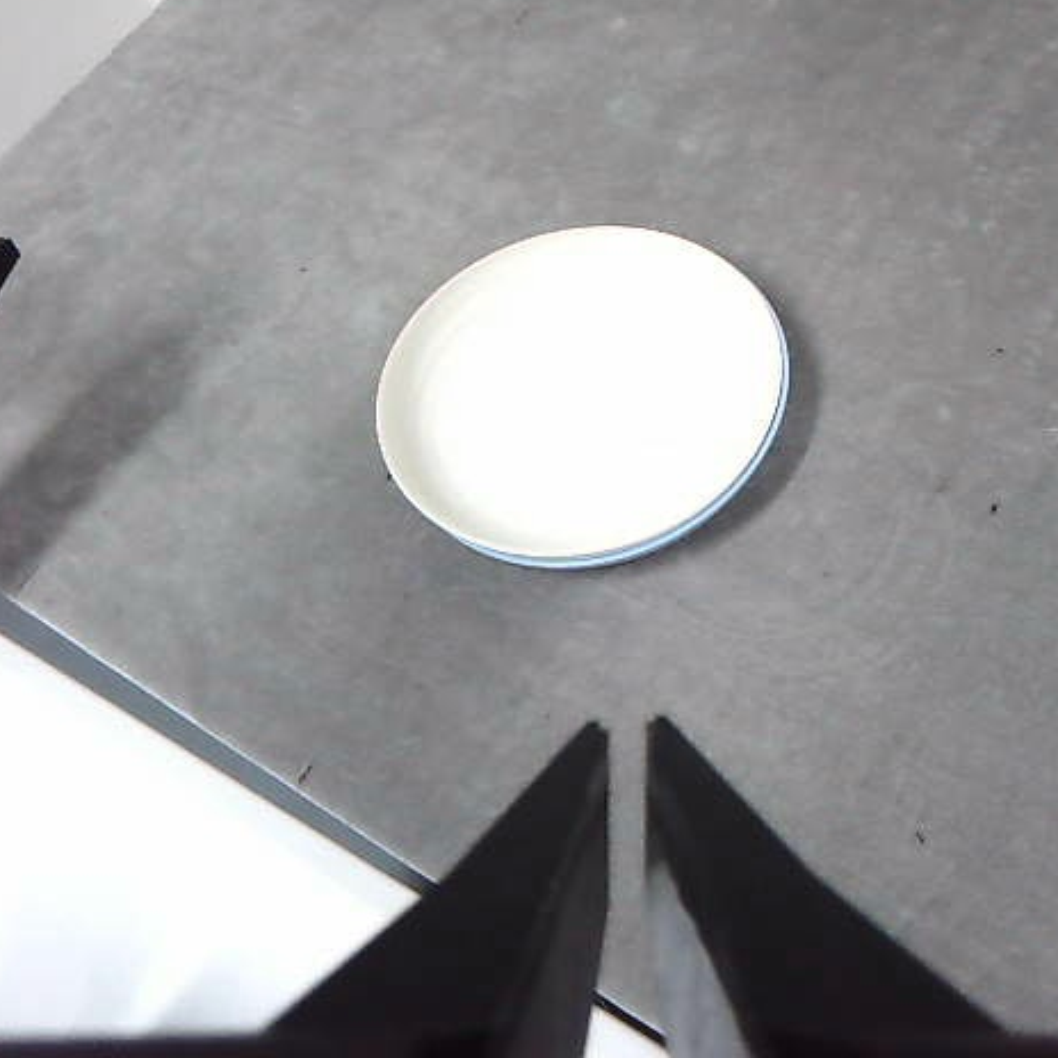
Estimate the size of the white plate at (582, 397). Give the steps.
Real size ~ 19.7 cm
Opposite edges: (447, 530), (720, 257)
Apparent size = sqrt((720 - 447)**2 + (530 - 257)**2) = 386 px
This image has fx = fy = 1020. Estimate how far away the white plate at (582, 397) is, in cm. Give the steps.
Depth = focal length * real size / apparent size = 1020 * 19.7 / 386 = 52.1 cm
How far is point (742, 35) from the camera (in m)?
0.657
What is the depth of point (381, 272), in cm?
62.5
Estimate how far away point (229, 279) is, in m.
0.652
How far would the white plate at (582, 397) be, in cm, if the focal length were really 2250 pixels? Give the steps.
Depth = focal length * real size / apparent size = 2250 * 19.7 / 386 = 114.8 cm
